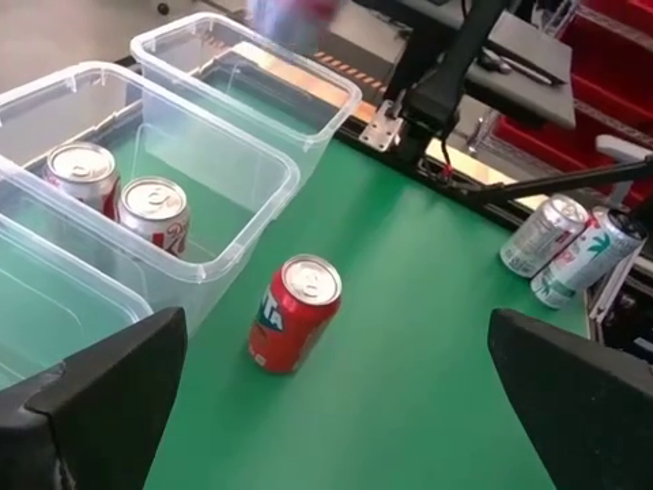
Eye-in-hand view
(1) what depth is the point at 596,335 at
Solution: 66.9 cm
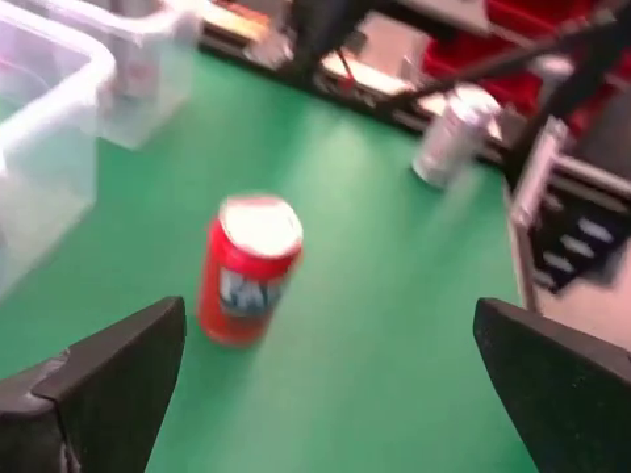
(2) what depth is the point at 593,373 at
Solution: 7.3 cm
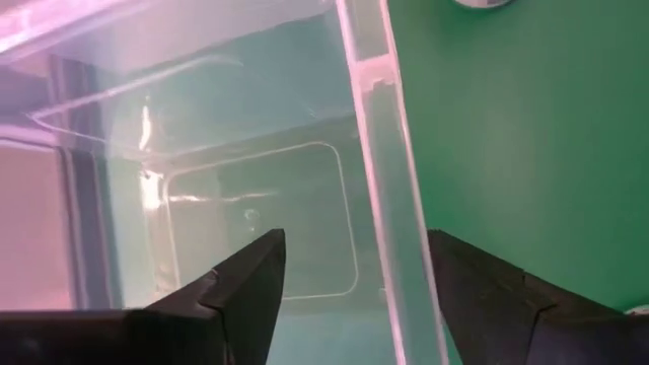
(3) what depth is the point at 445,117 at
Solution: 21.3 cm
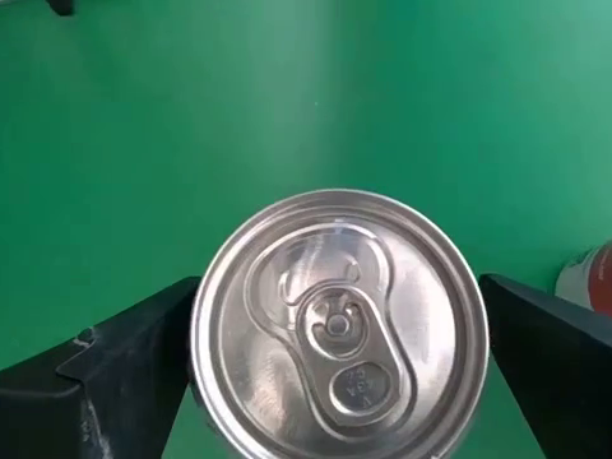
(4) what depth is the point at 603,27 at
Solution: 24.6 cm
